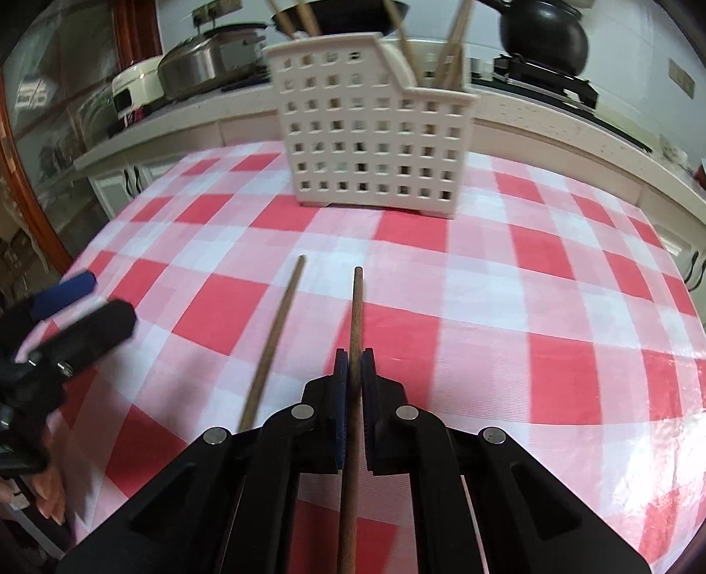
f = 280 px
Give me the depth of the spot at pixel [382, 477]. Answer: 0.102 metres.
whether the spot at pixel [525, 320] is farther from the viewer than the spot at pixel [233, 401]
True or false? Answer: True.
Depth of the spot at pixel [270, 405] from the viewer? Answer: 0.128 metres.
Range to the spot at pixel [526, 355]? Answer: 0.135 metres.
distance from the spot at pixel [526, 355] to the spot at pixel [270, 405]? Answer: 0.144 metres.
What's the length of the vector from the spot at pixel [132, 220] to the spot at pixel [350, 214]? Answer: 0.305 metres.
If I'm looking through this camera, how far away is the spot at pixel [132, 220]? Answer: 0.284 metres.
